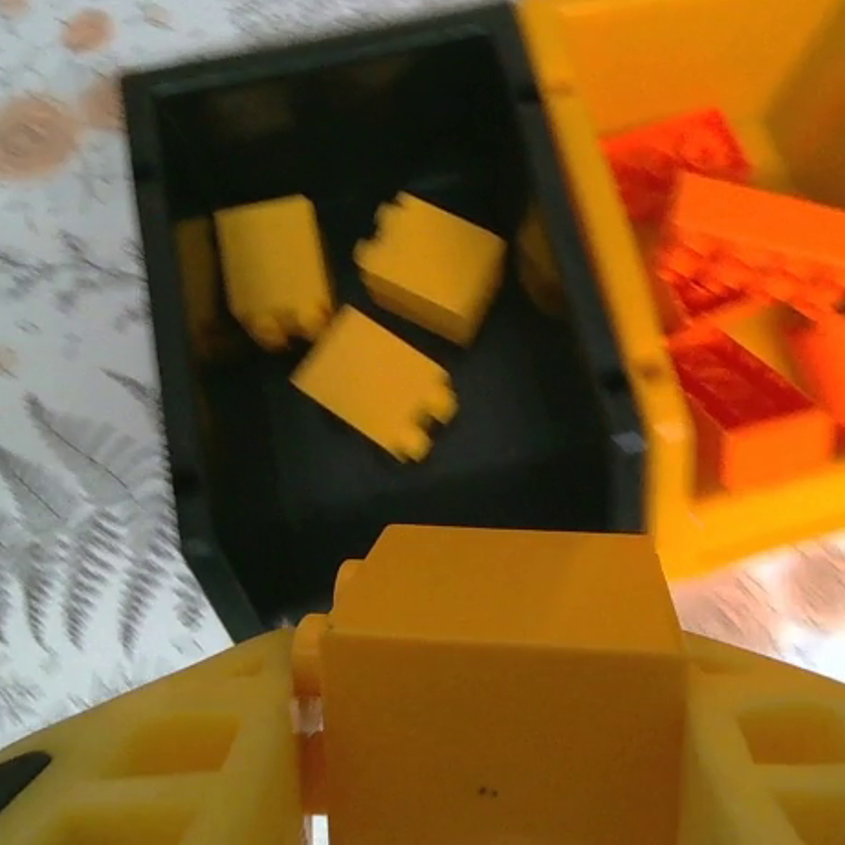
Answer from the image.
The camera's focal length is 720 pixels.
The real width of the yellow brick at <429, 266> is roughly 45 millimetres.
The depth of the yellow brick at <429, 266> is 240 millimetres.
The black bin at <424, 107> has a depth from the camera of 236 millimetres.
